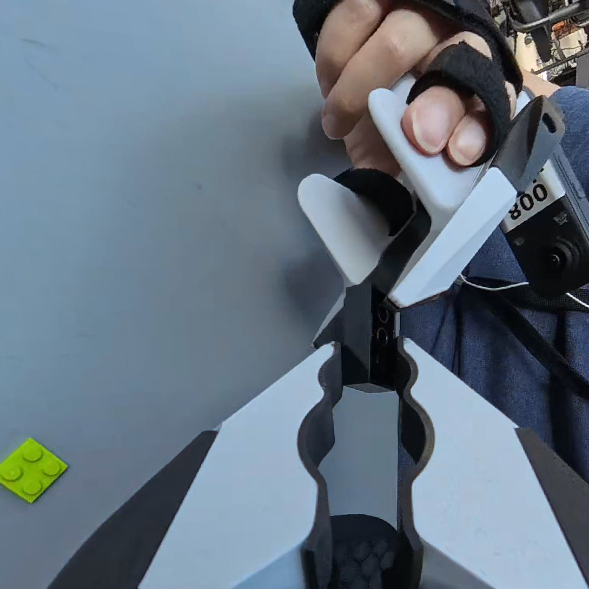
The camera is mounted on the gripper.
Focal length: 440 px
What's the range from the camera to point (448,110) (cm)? 15.7 cm
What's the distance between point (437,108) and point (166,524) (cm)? 14.8 cm
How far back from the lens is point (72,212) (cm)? 19.9 cm
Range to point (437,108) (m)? 0.156 m
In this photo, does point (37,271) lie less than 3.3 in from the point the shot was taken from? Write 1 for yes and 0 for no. 0
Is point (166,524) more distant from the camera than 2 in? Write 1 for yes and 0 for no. 1
